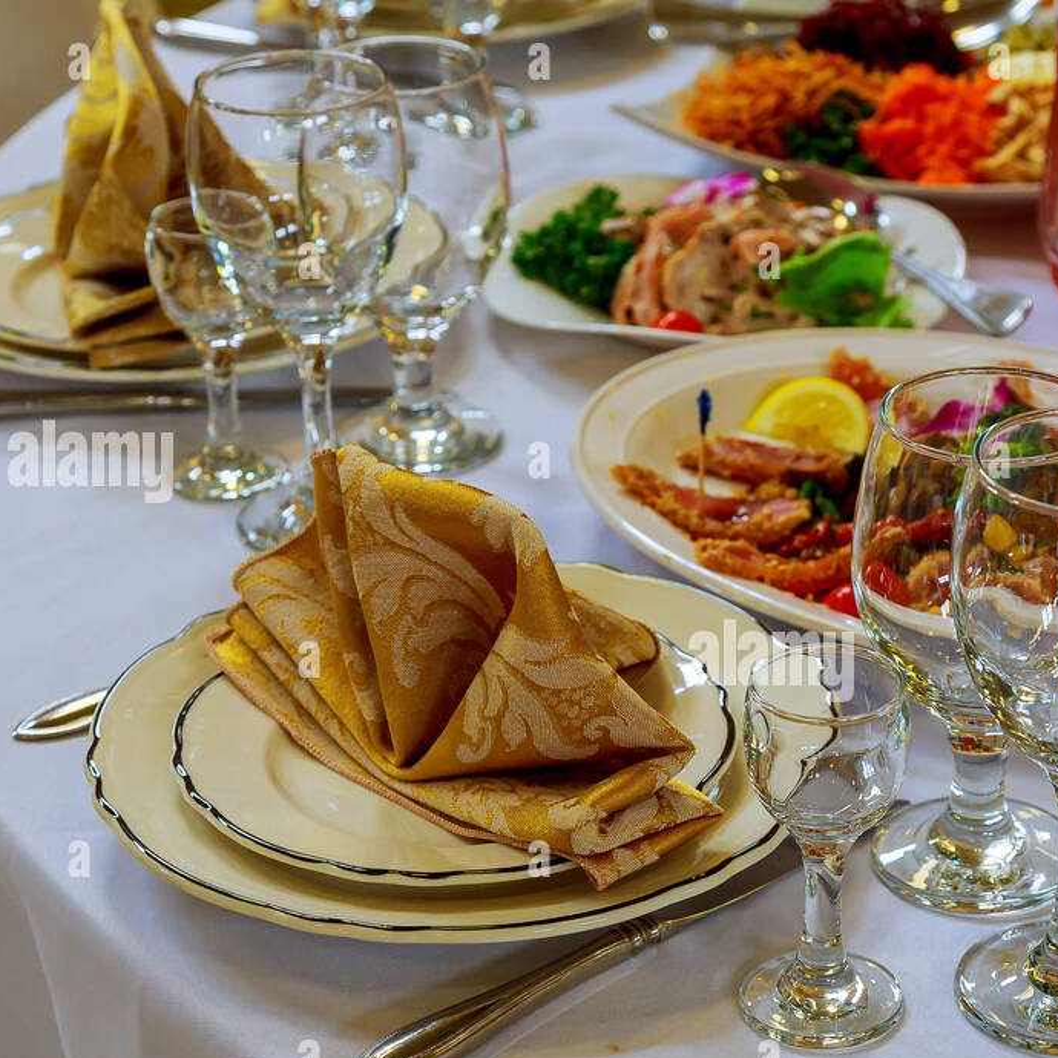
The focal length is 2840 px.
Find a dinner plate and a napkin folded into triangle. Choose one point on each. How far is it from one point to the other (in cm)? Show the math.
Dinner plate: at (782, 356), depth ~ 126.7 cm
Napkin folded into triangle: at (460, 670), depth ~ 93.1 cm
Gap across the image ~ 18.2 cm
Depth gap = 126.7 - 93.1 = 33.6 cm
Total distance = sqrt(gap across the image**2 + depth gap**2) = sqrt(18.2**2 + 33.6**2) = 38.2 cm
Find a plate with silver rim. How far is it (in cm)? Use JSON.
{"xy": [391, 906], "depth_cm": 88.6}
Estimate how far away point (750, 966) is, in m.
0.905
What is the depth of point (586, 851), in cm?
88.4
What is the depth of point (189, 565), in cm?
113.1
